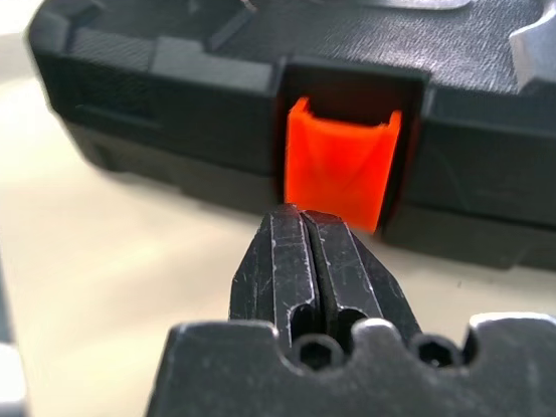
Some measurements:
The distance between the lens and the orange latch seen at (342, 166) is 108 mm.
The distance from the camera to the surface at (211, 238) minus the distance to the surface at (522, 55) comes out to 45 mm.
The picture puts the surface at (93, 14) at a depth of 130 mm.
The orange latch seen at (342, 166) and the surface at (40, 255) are 111 mm apart.
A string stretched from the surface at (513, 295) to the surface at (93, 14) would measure 165 mm.
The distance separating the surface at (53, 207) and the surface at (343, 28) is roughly 126 mm.
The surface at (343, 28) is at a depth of 119 mm.
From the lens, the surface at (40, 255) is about 140 mm away.
